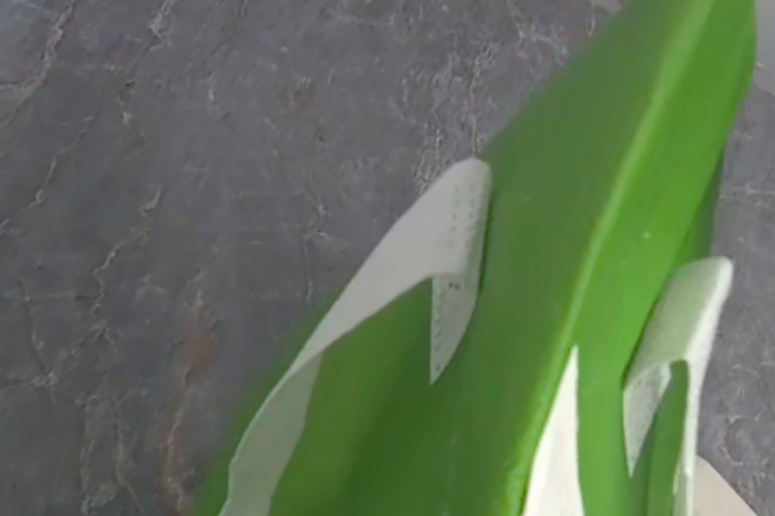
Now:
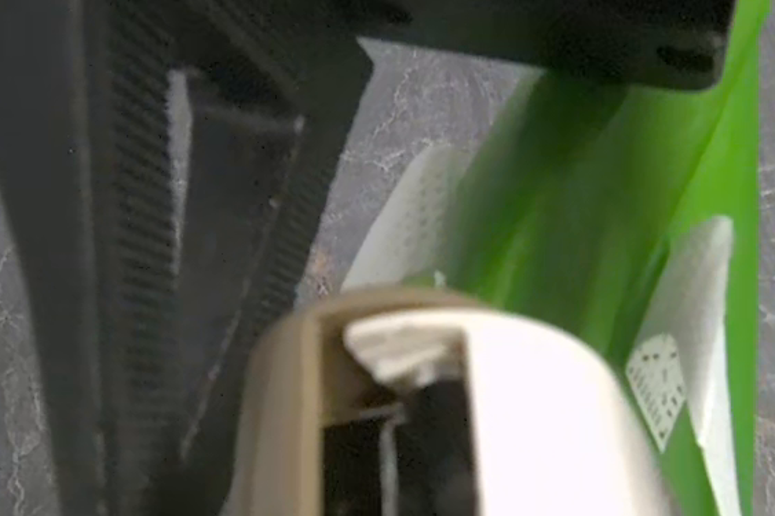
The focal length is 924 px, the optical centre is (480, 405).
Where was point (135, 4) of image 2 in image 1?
moved
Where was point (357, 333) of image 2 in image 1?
moved
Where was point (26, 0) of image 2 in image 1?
moved
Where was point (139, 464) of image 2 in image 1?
moved
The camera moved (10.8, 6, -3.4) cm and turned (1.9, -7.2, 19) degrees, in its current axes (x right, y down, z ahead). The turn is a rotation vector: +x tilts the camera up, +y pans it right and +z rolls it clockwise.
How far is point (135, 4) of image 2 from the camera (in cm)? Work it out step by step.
In image 1: it moved, so can't triangulate
Depth by eye ≈ 8.0 cm
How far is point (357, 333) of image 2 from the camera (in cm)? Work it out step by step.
In image 1: it moved, so can't triangulate
Depth by eye ≈ 7.2 cm
